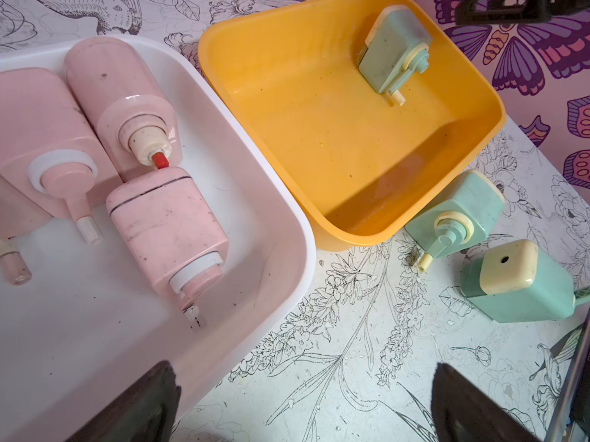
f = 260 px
My fingers reach the yellow bin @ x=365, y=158 once I move 8cm to the right, 1cm up and 28cm forward.
To be in line with the white tray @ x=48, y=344, the fingertips should slide 18cm to the left.
The approach depth from the fingertips to the white tray is about 7cm.
